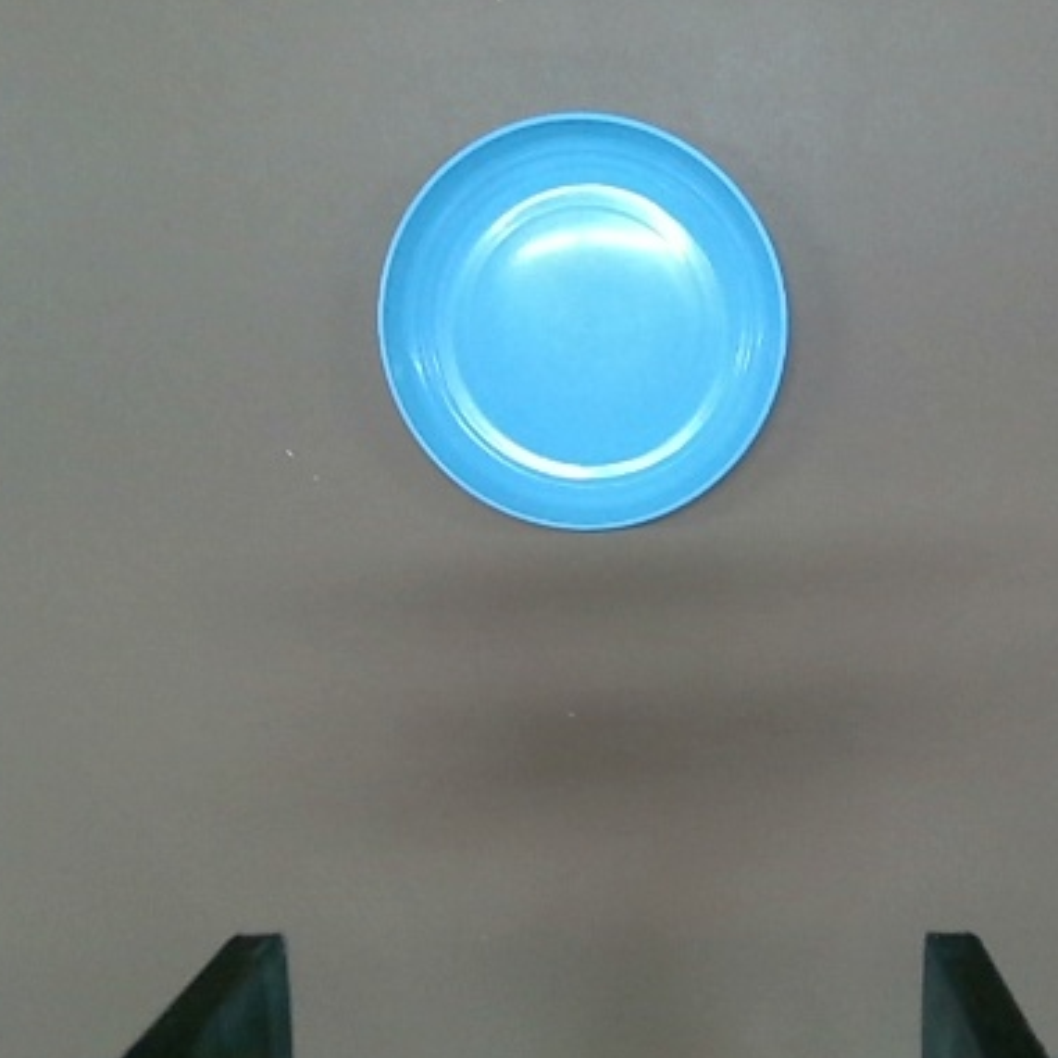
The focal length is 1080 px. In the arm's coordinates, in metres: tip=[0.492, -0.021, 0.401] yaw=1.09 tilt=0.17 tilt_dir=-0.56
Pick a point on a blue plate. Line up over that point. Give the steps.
Blue plate: at (581, 320)
Where the gripper would land: (666, 479)
Error right in the picture: about -0.040 m
Error up in the picture: about 0.078 m
Picture right, in the arm's axes = (cos(yaw), sin(yaw)) = (cos(1.09), sin(1.09)) = (0.462, 0.887)
Picture up, in the arm's axes = (-sin(yaw), cos(yaw)) = (-0.887, 0.462)
Move = error right * picture right + error up * picture up = -0.040 * (0.462, 0.887) + 0.078 * (-0.887, 0.462) = (-0.088, 0.001) m
New position = tip + move = (0.492, -0.021) + (-0.088, 0.001) = (0.404, -0.020) m
Distance to move = sqrt((-0.088)^2 + 0.001^2) = 0.088 m
Lined up before moving (within 0.02 m)? 0.088 >= 0.02, so no
